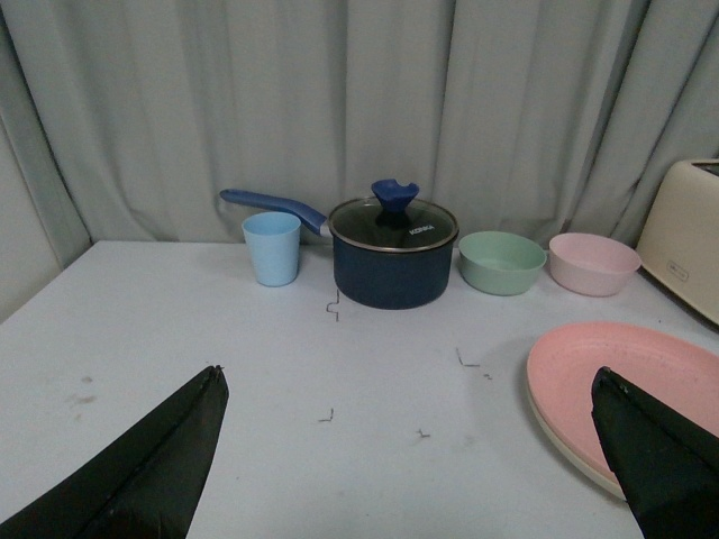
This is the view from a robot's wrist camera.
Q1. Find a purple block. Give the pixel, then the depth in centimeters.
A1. No purple block in view, so I can't say.

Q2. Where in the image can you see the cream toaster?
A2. 691,225

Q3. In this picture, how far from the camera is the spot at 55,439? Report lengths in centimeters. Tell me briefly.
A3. Somewhere near 40.0 centimetres.

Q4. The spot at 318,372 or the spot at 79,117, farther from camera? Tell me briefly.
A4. I'd go with the spot at 79,117.

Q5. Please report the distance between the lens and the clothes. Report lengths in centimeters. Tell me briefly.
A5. I can't tell, because I don't see any clothes.

